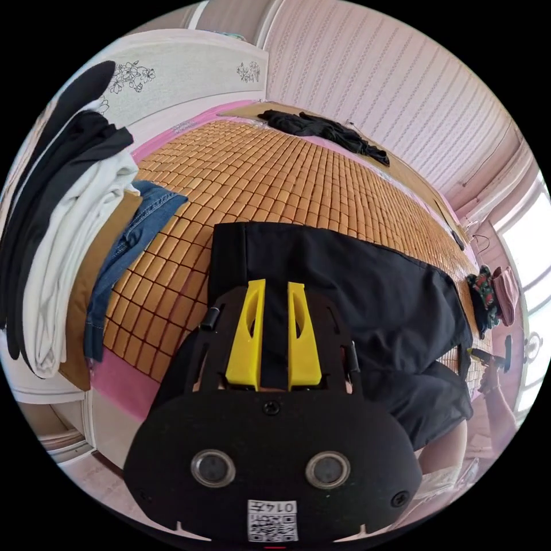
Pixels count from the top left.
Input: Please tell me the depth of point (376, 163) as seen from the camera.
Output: 732 mm
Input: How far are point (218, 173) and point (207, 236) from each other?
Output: 201 mm
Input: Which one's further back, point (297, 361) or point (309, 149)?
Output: point (309, 149)
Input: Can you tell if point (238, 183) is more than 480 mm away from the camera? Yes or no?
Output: no
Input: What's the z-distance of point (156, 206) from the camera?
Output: 202 mm
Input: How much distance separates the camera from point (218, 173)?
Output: 332 mm
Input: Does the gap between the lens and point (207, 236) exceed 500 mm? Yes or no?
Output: no
